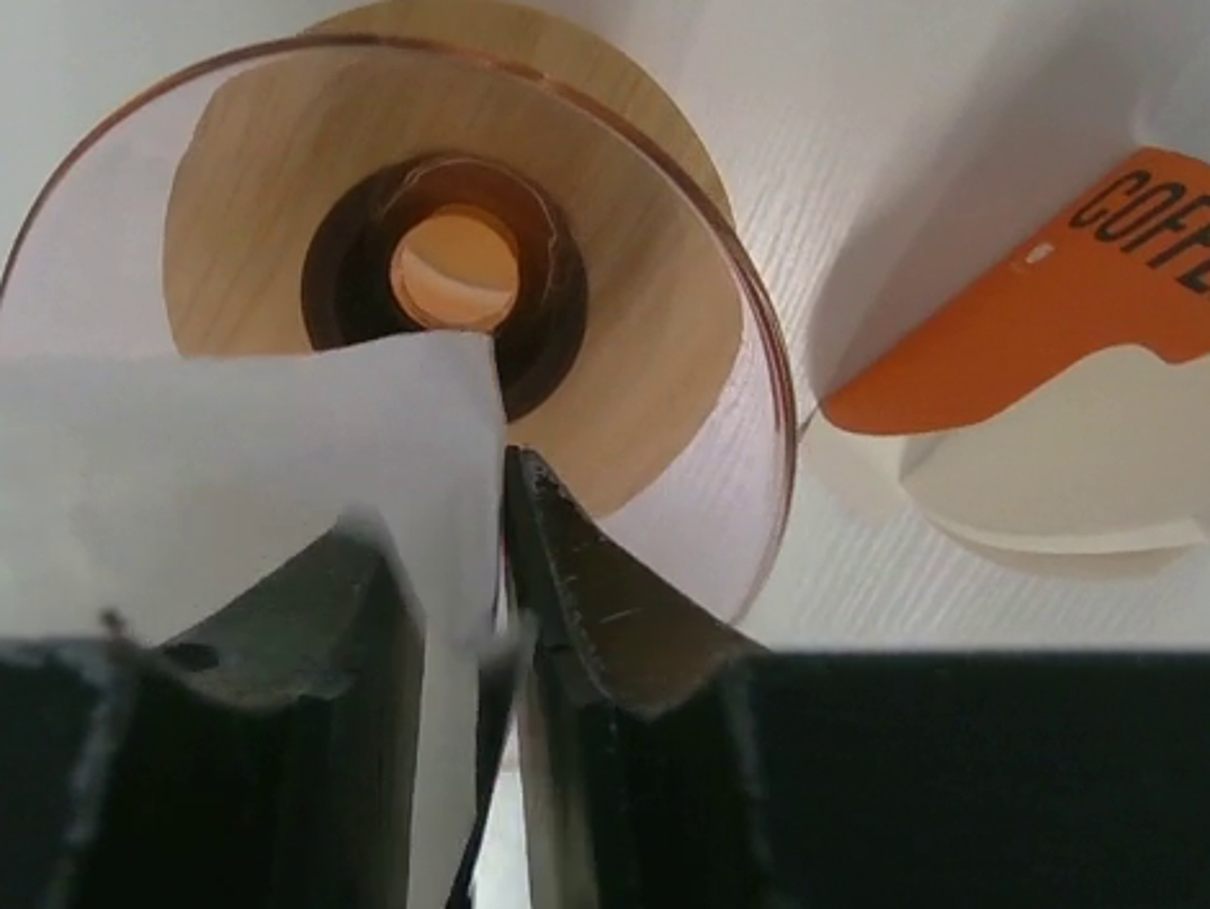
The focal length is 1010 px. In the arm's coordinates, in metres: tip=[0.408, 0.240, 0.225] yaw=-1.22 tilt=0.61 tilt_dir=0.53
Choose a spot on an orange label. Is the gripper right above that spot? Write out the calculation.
Orange label: pixel (1162, 261)
Spot straight below the gripper: (506, 337)
Gap right in the image ≈ 0.161 m
Gap up in the image ≈ 0.006 m
Image right, in the arm's axes = (cos(yaw), sin(yaw)) = (cos(-1.22), sin(-1.22)) = (0.344, -0.939)
Image up, in the arm's axes = (-sin(yaw), cos(yaw)) = (0.939, 0.344)
Move = gap right × image right + gap up × image up = 0.161 × (0.344, -0.939) + 0.006 × (0.939, 0.344) = (0.061, -0.149) m
Target = tip + move = (0.408, 0.240) + (0.061, -0.149) = (0.469, 0.091) m
Length of the move = √(0.061² + (-0.149)²) = 0.161 m
Lined up (within 0.02 m)? 0.161 ≥ 0.02, so no
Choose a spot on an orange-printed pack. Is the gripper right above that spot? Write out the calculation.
Orange-printed pack: pixel (1087, 405)
Spot straight below the gripper: (506, 337)
Gap right in the image ≈ 0.164 m
Gap up in the image ≈ -0.044 m
Image right, in the arm's axes = (cos(yaw), sin(yaw)) = (cos(-1.22), sin(-1.22)) = (0.344, -0.939)
Image up, in the arm's axes = (-sin(yaw), cos(yaw)) = (0.939, 0.344)
Move = gap right × image right + gap up × image up = 0.164 × (0.344, -0.939) + (-0.044) × (0.939, 0.344) = (0.015, -0.169) m
Target = tip + move = (0.408, 0.240) + (0.015, -0.169) = (0.423, 0.071) m
Length of the move = √(0.015² + (-0.169)²) = 0.170 m
Lined up (within 0.02 m)? 0.170 ≥ 0.02, so no
